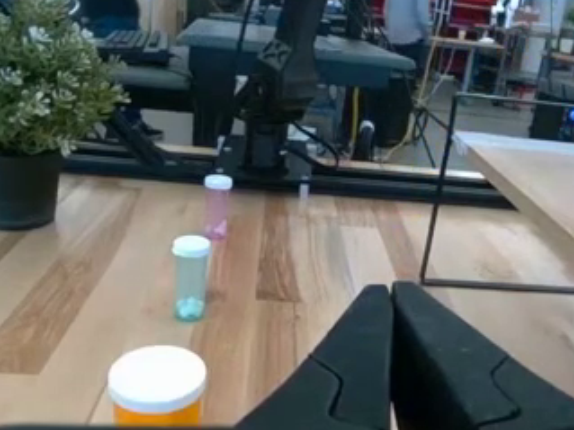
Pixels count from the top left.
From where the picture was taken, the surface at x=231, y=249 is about 23 in away.
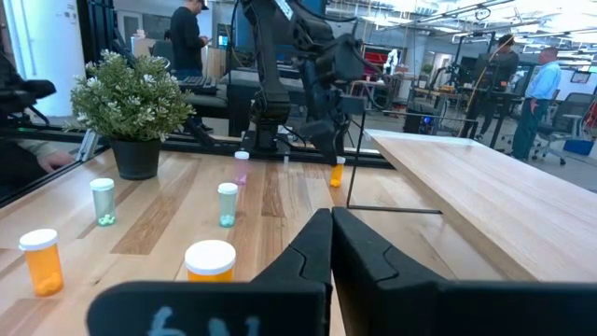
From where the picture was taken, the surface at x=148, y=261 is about 14 in away.
